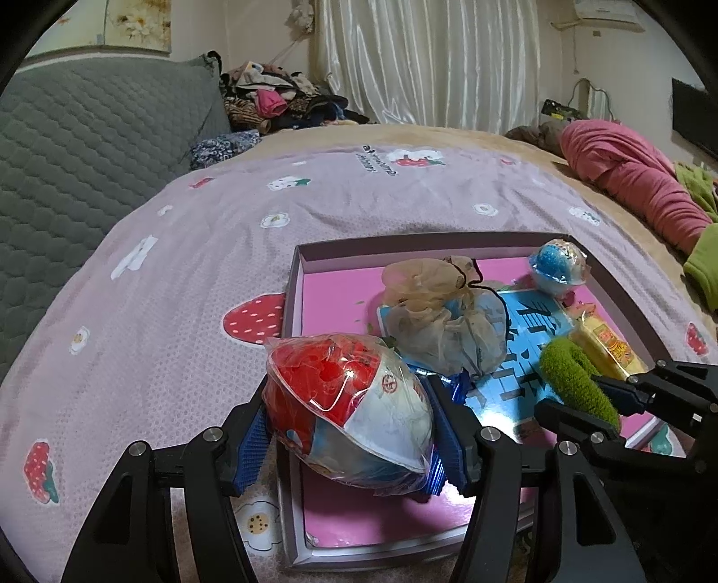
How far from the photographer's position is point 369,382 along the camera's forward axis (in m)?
0.08

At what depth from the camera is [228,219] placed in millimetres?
334

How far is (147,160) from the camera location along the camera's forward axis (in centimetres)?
55.6

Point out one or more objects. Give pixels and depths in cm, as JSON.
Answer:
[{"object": "red-and-white wrapped egg toy", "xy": [348, 411], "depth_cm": 7.5}]

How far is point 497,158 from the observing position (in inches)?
23.13

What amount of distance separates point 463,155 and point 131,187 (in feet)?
2.84

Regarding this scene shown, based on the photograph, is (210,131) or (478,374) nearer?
(478,374)

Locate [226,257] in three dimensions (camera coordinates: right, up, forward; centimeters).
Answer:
(-13.7, 5.4, 27.2)

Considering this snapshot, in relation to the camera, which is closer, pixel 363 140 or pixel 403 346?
pixel 403 346

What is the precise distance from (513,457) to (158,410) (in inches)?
7.95

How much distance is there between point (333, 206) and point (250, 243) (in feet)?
0.38

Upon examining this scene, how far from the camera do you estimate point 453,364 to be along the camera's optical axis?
15.2 cm

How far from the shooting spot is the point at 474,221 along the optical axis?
11.90 inches

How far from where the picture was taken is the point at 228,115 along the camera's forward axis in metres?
1.14

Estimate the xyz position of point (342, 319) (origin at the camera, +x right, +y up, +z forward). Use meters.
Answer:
(-0.009, -0.009, 0.207)

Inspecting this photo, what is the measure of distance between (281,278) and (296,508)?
19.0cm

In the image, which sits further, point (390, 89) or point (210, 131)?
point (390, 89)

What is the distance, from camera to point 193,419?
146 millimetres
